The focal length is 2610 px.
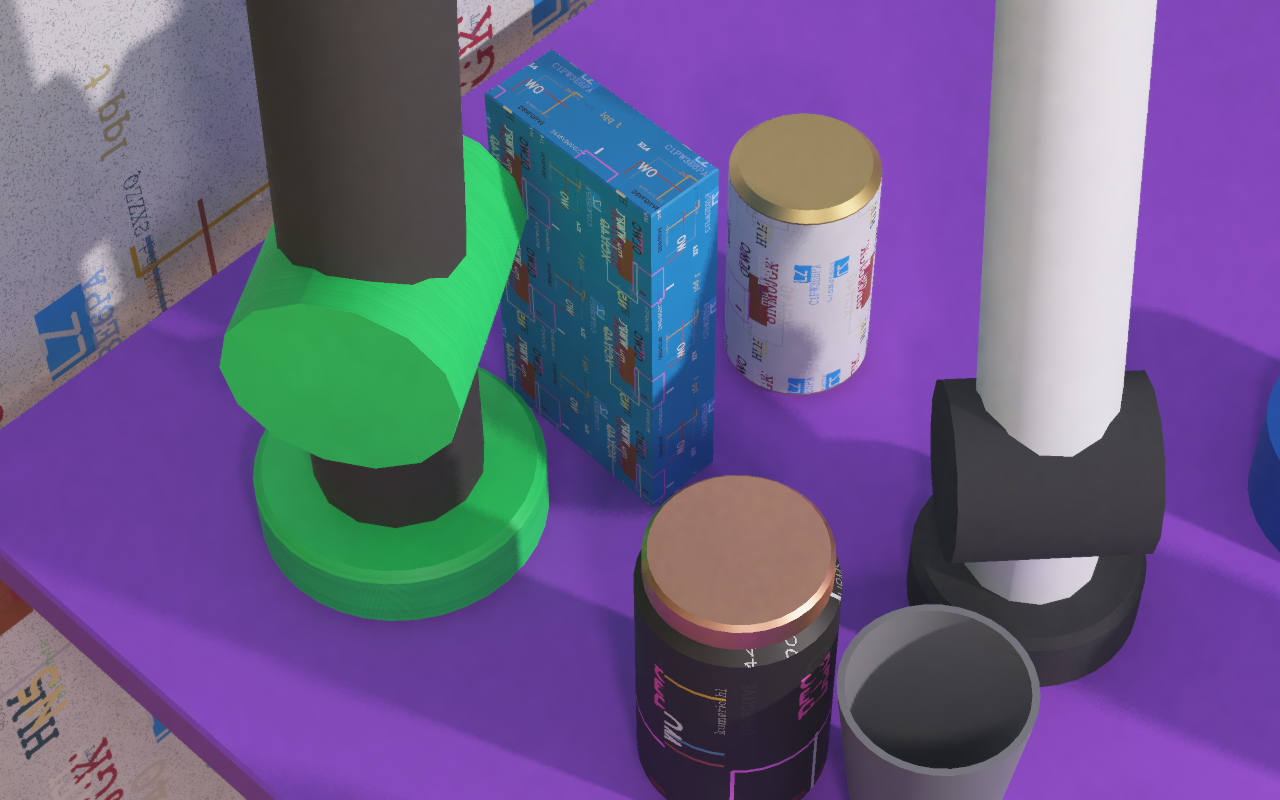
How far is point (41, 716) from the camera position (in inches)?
54.87

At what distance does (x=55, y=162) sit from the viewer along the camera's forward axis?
1.16m

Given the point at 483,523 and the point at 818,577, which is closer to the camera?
the point at 818,577

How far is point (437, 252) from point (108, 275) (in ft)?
0.98

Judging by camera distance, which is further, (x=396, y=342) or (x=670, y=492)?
(x=670, y=492)

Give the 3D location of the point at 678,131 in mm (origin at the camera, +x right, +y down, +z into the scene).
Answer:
(19, -134, 1304)

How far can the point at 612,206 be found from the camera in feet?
3.37

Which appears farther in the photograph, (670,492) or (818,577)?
(670,492)

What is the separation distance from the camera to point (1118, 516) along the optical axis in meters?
1.02

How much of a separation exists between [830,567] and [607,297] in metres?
0.17

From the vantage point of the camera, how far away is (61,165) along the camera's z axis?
3.828 ft

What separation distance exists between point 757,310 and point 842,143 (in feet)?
0.28

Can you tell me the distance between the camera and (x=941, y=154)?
4.239 feet

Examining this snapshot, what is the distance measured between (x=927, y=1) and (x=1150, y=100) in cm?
13.0

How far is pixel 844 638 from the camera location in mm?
1111

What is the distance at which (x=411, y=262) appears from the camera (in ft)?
3.23

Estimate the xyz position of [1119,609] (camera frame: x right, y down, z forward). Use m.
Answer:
(0.198, 0.086, 1.078)

